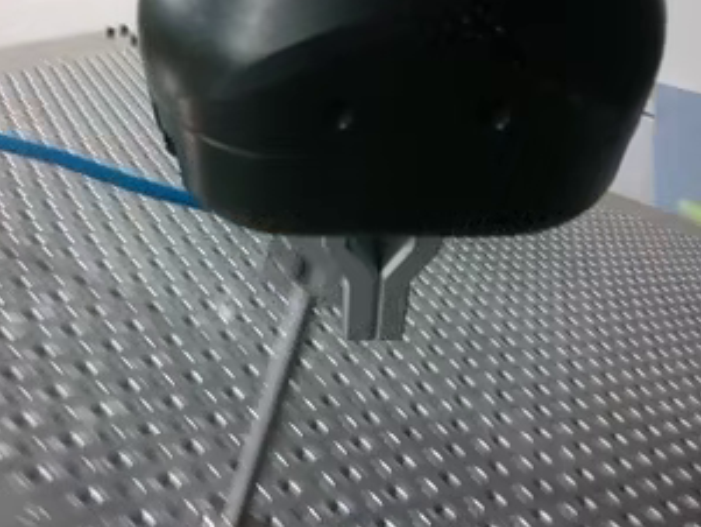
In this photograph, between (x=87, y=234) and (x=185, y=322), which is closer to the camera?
(x=185, y=322)

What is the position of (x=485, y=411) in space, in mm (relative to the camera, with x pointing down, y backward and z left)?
(73, -351, -67)

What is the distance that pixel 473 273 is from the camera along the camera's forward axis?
0.498 metres

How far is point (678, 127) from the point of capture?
108.7 centimetres

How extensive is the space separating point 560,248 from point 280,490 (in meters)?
0.392

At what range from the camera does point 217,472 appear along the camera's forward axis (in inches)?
10.44

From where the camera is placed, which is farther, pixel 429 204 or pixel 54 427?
pixel 54 427

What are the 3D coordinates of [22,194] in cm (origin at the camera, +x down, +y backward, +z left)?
(-4.1, -41.4, 19.4)

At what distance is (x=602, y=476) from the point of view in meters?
0.333

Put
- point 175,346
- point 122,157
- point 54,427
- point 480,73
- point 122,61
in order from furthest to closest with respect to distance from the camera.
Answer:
point 122,61, point 122,157, point 175,346, point 54,427, point 480,73

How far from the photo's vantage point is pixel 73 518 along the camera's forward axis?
0.229 m

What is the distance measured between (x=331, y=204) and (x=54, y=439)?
0.210 m

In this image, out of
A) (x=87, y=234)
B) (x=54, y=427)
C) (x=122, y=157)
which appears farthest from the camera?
(x=122, y=157)

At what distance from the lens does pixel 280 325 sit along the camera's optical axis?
0.368 m

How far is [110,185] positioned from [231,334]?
170 millimetres

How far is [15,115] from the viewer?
0.516 m

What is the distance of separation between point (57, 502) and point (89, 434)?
3.4 cm

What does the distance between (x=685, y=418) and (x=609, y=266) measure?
0.201 m

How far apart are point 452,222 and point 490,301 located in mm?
381

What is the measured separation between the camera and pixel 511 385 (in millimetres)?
381

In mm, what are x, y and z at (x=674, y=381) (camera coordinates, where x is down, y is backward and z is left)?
(72, -441, -197)

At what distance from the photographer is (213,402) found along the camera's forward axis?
0.985 ft

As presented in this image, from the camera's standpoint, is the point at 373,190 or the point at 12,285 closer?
the point at 373,190
